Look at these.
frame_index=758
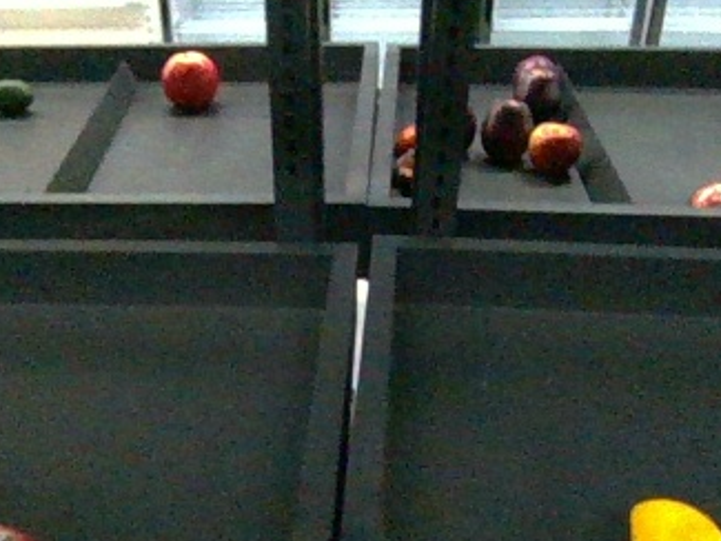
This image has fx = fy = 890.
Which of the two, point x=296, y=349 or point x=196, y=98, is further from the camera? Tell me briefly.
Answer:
Farther: point x=196, y=98
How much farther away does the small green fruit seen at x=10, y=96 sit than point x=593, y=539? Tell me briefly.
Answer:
Estimated 865 mm.
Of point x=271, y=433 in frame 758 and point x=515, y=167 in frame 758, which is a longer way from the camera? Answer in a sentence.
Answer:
Point x=515, y=167 in frame 758 is further away.
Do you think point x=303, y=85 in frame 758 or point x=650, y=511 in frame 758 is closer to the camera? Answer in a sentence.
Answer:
It looks like point x=650, y=511 in frame 758 is nearer.
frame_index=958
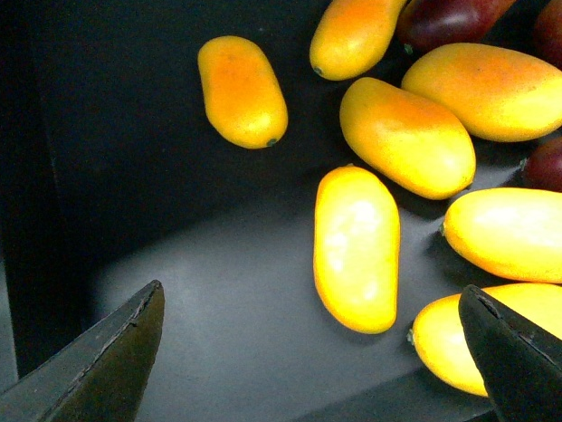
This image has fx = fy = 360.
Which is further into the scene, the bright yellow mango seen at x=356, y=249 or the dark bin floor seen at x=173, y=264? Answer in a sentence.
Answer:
I think the dark bin floor.
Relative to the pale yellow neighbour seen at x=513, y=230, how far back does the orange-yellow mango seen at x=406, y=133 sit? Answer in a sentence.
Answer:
The orange-yellow mango seen at x=406, y=133 is 36 mm farther back.
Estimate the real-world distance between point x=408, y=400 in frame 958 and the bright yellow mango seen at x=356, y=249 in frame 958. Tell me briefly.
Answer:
Roughly 113 mm in a straight line.
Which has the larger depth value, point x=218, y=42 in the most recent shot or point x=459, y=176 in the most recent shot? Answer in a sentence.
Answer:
Point x=218, y=42 in the most recent shot lies farther out.
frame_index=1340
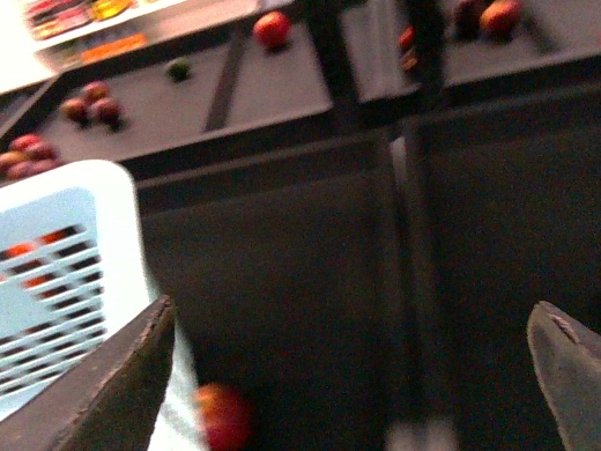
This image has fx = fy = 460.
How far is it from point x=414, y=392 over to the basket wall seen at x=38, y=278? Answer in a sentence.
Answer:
It comes to 356 mm.
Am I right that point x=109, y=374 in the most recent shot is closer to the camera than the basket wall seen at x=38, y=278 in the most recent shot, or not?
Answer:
Yes
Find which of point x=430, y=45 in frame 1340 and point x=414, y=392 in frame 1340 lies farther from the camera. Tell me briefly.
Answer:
Looks like point x=430, y=45 in frame 1340.
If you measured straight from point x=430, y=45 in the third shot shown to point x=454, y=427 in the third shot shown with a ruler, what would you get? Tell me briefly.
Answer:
568 mm or so.
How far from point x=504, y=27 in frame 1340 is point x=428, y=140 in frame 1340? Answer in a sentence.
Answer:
The distance is about 461 mm.
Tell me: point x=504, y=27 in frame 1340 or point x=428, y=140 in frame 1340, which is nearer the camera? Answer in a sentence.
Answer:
Point x=428, y=140 in frame 1340 is in front.
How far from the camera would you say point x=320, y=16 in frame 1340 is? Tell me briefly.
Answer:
701 mm from the camera.
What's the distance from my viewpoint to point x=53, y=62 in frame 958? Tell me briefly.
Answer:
Roughly 401 mm.
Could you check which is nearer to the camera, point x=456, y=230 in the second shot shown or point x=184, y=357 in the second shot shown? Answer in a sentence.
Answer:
I'd say point x=456, y=230 in the second shot shown.
